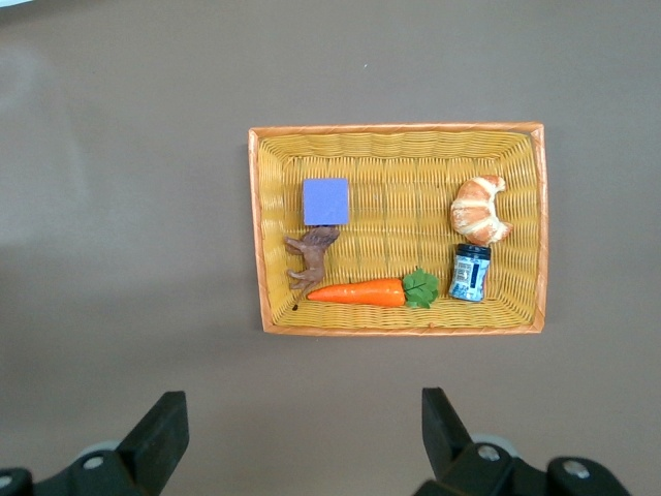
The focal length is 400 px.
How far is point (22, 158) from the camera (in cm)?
61.6
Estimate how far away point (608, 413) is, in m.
0.62
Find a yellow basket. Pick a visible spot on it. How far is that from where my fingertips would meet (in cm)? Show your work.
Where the fingertips would meet: at (306, 395), depth: about 16.4 cm
Yellow basket: at (405, 171), depth: about 59.0 cm
Forward = object depth - fingertip depth = 59.0 - 16.4 = 42.6 cm
Right of the fingertips: about 11.8 cm
Down from the fingertips: about -17.6 cm
Distance = sqrt(forward^2 + right^2 + down^2) = sqrt(42.6^2 + 11.8^2 + (-17.6)^2) = 47.6 cm
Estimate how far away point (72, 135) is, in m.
0.61
